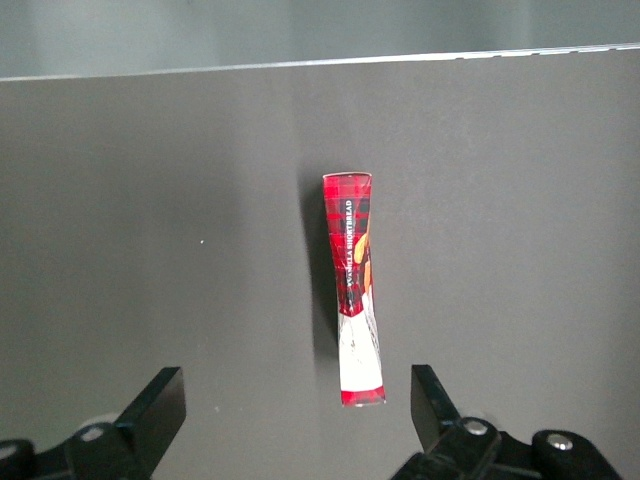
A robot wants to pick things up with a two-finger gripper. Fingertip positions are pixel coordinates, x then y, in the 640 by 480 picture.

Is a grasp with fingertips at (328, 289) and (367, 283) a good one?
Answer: Yes

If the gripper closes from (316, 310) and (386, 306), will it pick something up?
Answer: Yes

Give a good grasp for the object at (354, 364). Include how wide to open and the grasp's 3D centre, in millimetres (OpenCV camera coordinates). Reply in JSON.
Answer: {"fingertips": [[325, 294], [371, 290]], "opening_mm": 42, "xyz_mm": [23, 43, 354]}

